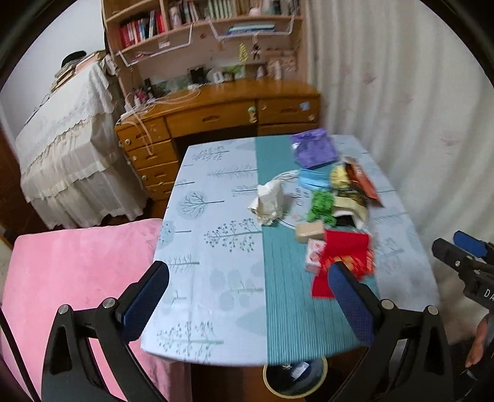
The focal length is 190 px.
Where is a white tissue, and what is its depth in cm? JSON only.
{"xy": [266, 205], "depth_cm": 38.8}
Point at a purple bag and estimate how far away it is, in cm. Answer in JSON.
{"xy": [314, 148], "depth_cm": 52.5}
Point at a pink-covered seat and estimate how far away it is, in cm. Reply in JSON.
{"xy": [91, 265], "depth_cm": 51.3}
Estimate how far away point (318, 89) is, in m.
0.842
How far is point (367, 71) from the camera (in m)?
0.443
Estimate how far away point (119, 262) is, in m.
0.517
